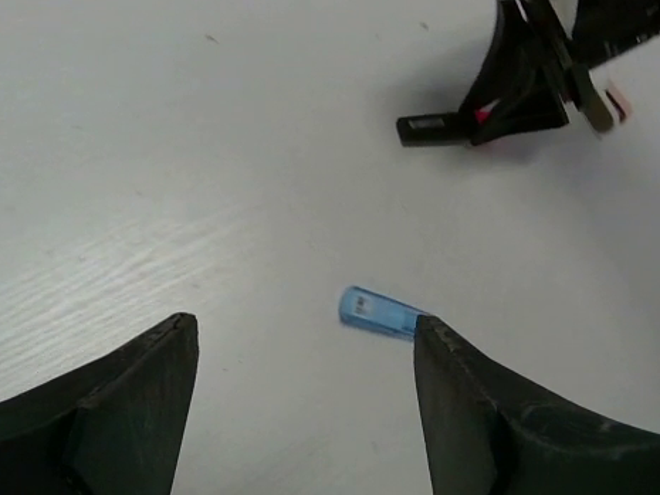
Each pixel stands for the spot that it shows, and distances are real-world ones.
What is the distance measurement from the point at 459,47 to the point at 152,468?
507 mm

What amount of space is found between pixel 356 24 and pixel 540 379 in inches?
13.42

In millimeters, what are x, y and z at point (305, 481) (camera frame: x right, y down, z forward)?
(-16, 156, 365)

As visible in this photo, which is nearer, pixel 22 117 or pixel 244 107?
pixel 22 117

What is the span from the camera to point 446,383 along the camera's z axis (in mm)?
104

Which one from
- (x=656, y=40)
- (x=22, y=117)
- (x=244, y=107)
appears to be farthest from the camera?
(x=656, y=40)

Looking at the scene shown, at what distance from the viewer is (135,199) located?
14.75 inches

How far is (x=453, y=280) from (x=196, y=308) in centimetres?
20.8

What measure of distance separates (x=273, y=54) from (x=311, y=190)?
11.7cm

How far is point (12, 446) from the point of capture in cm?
6.3

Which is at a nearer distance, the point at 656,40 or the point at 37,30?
the point at 37,30

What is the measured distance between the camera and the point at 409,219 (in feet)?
1.494

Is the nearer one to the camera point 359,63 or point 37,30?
point 37,30

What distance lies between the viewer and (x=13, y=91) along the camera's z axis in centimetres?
36.4

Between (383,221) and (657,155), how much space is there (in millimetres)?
356

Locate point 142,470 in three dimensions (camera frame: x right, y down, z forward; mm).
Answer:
(-36, 43, 104)

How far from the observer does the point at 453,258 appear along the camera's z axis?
461 mm

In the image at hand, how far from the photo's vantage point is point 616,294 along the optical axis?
52.1cm

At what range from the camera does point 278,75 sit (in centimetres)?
44.5

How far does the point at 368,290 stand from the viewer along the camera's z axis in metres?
0.412

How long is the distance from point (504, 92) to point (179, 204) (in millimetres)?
284

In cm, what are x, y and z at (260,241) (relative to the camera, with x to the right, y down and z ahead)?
(-5.0, -0.4, 40.0)

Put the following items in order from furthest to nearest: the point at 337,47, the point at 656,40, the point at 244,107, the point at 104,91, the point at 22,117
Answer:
the point at 656,40, the point at 337,47, the point at 244,107, the point at 104,91, the point at 22,117
